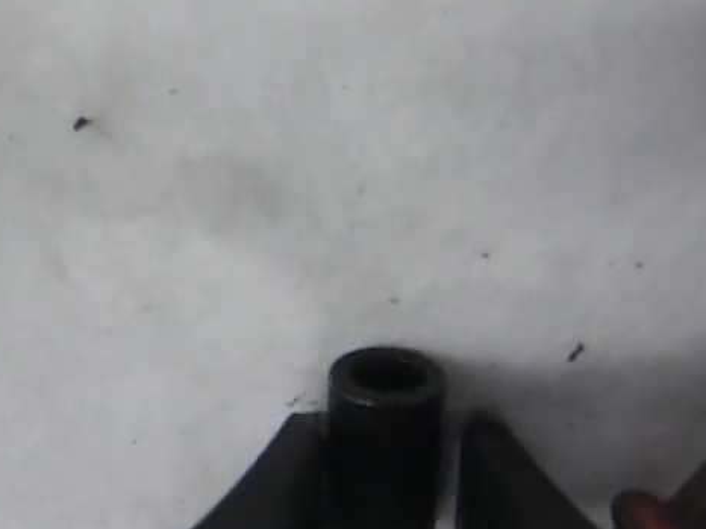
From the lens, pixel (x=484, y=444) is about 10.3 cm away.
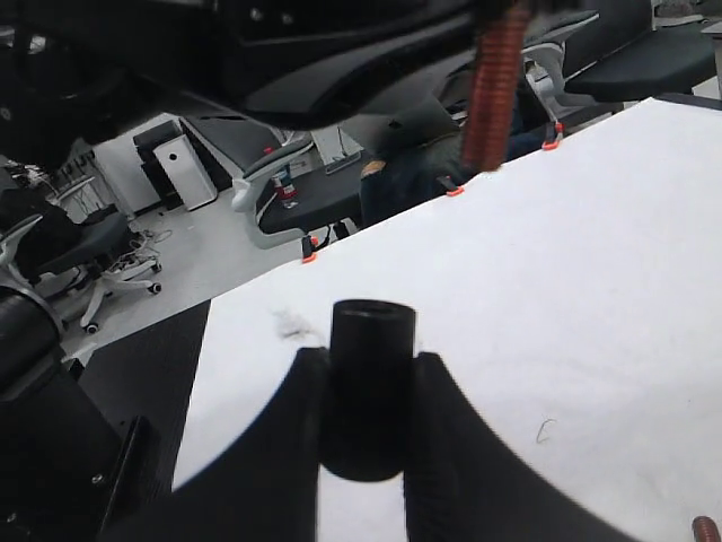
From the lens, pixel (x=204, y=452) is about 42.6 cm away.
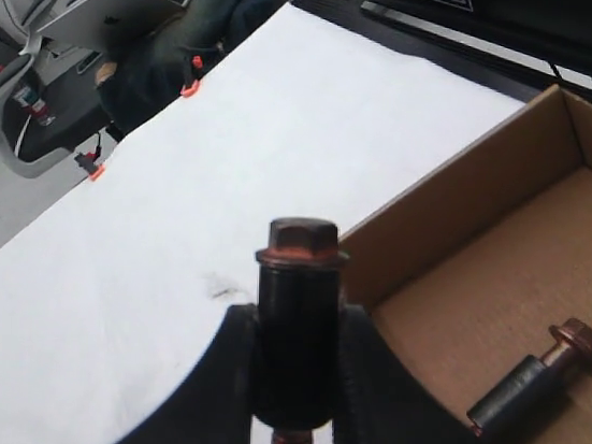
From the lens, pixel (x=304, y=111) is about 42.1 cm away.
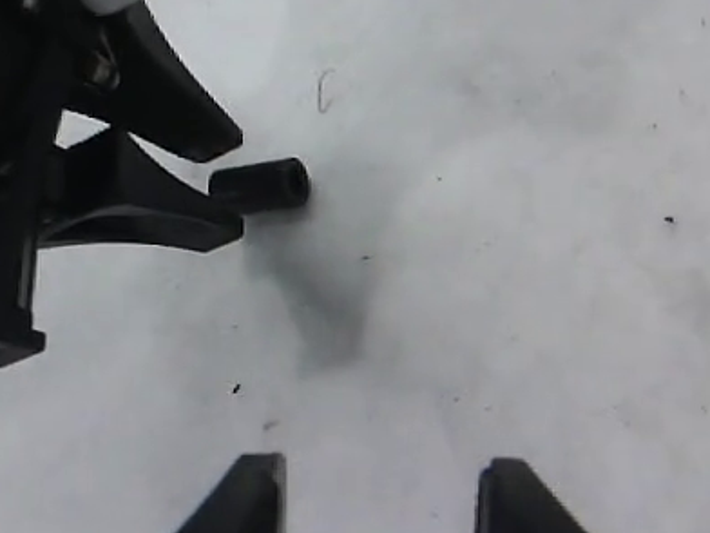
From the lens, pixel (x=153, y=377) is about 33.4 cm away.
